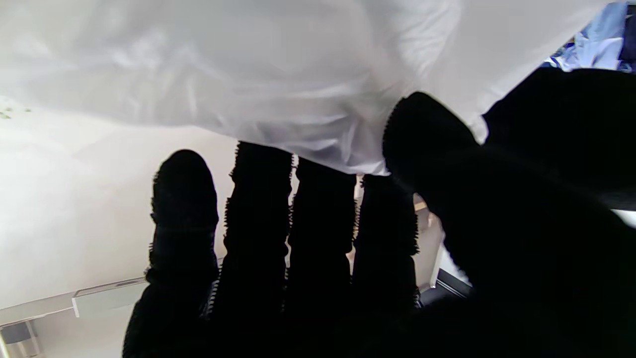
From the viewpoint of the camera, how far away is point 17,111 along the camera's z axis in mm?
422

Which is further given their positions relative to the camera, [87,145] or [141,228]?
[141,228]

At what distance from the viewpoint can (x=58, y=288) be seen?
52.9 centimetres

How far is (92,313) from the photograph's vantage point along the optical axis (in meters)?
0.577

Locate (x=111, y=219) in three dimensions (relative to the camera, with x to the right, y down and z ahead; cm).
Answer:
(-39.8, 8.4, 54.5)

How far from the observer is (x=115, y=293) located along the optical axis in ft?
1.929

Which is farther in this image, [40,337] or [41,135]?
[40,337]

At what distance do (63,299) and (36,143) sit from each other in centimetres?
31.9

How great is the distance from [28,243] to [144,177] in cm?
22.2

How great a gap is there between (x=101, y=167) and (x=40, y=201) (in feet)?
0.361

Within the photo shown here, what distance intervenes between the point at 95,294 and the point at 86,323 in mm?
75

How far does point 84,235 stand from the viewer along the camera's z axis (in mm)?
527

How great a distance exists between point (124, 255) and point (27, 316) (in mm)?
195

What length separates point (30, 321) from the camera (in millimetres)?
517

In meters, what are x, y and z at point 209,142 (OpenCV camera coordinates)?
(-0.217, -0.077, 0.592)

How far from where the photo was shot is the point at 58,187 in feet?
1.583

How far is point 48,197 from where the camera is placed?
18.87 inches

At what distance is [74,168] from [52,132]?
0.231 ft

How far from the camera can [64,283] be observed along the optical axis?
532 millimetres

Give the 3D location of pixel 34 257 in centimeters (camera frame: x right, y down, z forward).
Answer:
(-50.8, 14.7, 49.2)

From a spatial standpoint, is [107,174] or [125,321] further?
[125,321]
